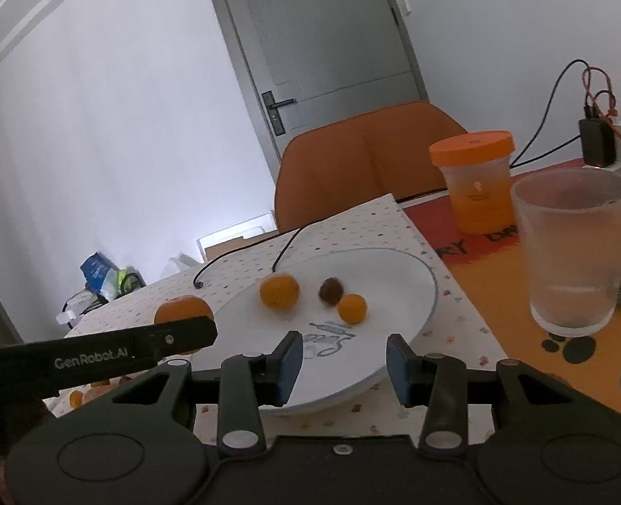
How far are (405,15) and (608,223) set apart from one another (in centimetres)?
171.0

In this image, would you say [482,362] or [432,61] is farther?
[432,61]

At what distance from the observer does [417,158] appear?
0.735 m

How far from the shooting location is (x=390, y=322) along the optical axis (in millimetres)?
267

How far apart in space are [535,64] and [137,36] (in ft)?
6.211

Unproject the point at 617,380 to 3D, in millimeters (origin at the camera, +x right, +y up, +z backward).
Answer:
(181, -77, -135)

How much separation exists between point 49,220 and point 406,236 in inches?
92.73

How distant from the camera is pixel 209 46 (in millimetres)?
1521

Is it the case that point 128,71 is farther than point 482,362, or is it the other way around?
point 128,71

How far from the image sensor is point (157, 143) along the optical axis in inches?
66.89

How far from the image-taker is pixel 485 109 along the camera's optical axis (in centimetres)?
107.3

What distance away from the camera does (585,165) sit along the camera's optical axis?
365 mm

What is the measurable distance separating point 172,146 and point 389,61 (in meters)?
1.212

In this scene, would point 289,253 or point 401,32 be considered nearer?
point 289,253

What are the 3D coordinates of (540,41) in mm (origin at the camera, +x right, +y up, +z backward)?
(553, 534, -600)

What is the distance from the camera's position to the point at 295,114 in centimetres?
164.4

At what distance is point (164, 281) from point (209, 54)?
1.424 meters

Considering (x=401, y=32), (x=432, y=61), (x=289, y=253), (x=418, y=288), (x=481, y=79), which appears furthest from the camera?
(x=401, y=32)

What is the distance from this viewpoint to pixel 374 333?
0.268 metres

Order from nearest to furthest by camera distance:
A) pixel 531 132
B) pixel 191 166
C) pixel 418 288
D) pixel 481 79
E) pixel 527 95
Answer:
pixel 418 288
pixel 527 95
pixel 531 132
pixel 481 79
pixel 191 166

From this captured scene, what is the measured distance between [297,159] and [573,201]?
0.630 metres

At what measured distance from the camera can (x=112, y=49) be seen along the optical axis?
1.492 m

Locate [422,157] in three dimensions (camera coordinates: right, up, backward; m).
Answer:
(0.247, 0.214, -0.730)
